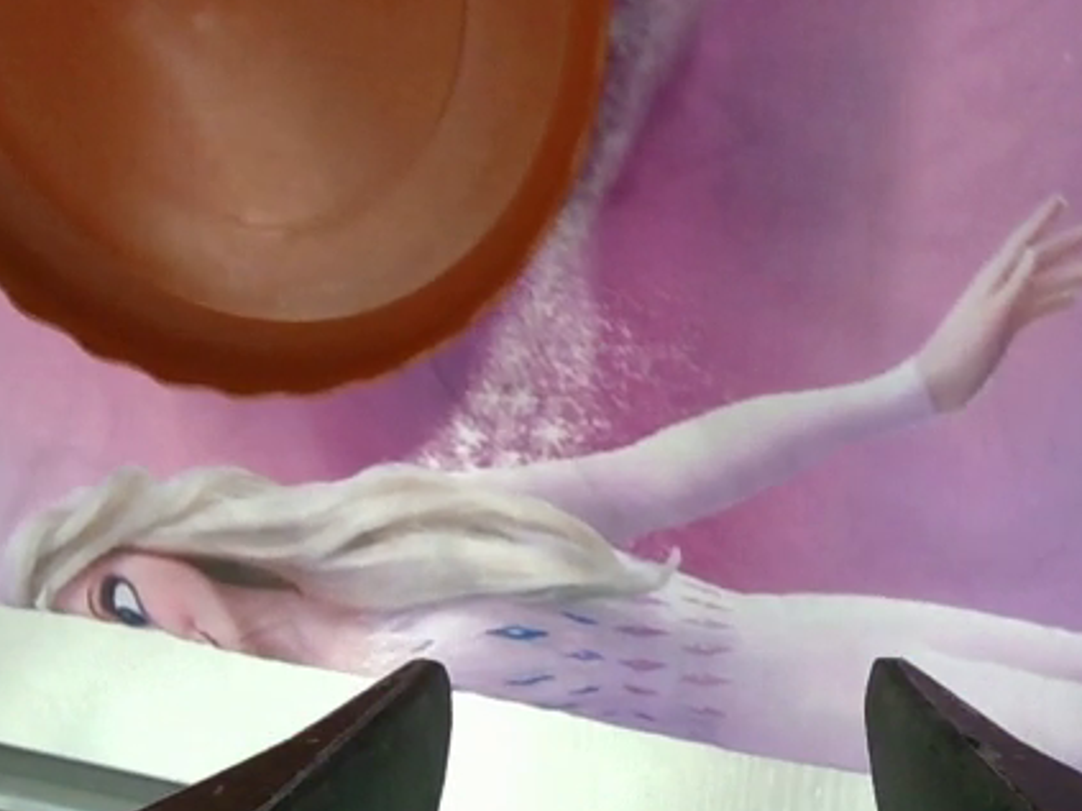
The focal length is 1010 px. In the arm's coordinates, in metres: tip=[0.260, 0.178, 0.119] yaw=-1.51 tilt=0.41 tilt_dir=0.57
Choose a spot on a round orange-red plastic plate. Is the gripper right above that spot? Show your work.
Round orange-red plastic plate: pixel (251, 149)
Going straight down, the gripper lands at: (752, 411)
Error right in the image ≈ -0.114 m
Error up in the image ≈ 0.055 m
Image right, in the arm's axes = (cos(yaw), sin(yaw)) = (cos(-1.51), sin(-1.51)) = (0.061, -0.998)
Image up, in the arm's axes = (-sin(yaw), cos(yaw)) = (0.998, 0.061)
Move = error right × image right + error up × image up = -0.114 × (0.061, -0.998) + 0.055 × (0.998, 0.061) = (0.048, 0.117) m
New position = tip + move = (0.260, 0.178) + (0.048, 0.117) = (0.308, 0.295) m
Length of the move = √(0.048² + 0.117²) = 0.126 m
Lined up (within 0.02 m)? 0.126 ≥ 0.02, so no
